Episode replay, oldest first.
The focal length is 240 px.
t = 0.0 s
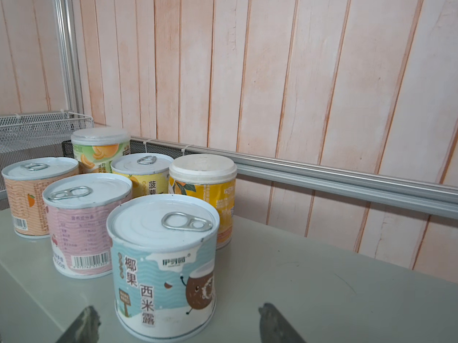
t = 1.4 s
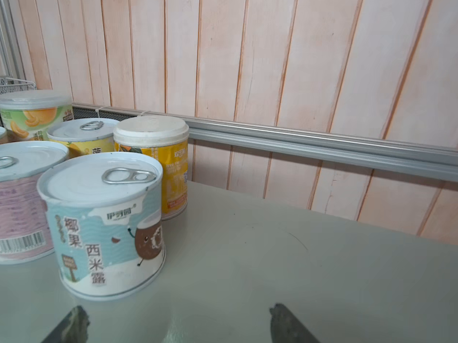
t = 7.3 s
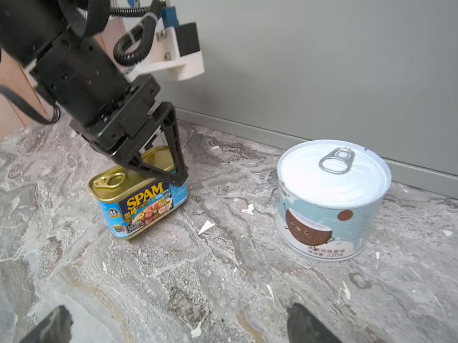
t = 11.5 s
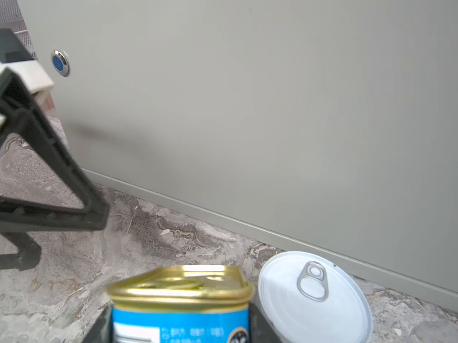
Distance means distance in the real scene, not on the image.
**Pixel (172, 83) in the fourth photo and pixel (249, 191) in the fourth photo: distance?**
roughly 13.1 centimeters

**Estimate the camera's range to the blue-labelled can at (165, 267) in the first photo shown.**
I'd say 13.1 centimeters.

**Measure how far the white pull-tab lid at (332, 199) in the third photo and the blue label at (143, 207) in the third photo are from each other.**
Close to 16.0 centimeters.

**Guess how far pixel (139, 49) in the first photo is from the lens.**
I'd say 52.4 centimeters.

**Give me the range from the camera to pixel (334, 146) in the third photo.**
23.6 centimeters from the camera.

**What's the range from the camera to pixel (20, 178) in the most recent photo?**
Approximately 35.2 centimeters.

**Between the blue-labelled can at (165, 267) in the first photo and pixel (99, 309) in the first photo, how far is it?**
Somewhere around 7.4 centimeters.

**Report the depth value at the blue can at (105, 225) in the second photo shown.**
The blue can at (105, 225) in the second photo shown sits about 11.6 centimeters away.

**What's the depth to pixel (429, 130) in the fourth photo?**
I'd say 19.5 centimeters.

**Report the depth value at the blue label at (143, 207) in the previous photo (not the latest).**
22.8 centimeters, roughly.

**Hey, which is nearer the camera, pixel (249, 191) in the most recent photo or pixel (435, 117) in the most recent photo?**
Pixel (435, 117) in the most recent photo is the nearer one.

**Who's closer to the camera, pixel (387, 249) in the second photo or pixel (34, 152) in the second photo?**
Pixel (34, 152) in the second photo is closer.

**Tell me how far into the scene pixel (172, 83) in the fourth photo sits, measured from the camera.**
Roughly 23.1 centimeters from the viewpoint.

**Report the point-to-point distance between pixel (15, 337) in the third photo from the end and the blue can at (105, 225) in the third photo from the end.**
About 7.2 centimeters apart.

